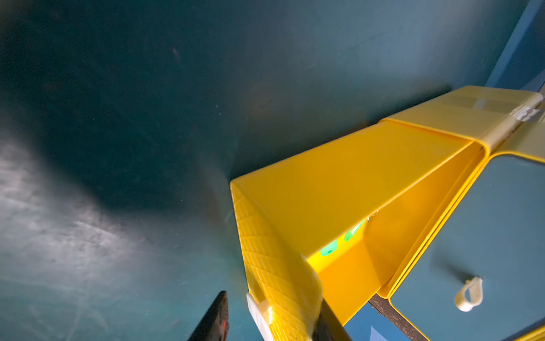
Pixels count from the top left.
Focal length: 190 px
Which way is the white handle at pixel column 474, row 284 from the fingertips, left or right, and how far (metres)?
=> right 0.154m
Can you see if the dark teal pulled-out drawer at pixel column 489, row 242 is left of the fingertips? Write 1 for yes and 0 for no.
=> 0
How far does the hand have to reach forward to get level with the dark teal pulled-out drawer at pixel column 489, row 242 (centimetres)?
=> 4.0cm
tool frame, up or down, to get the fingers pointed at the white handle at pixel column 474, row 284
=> down
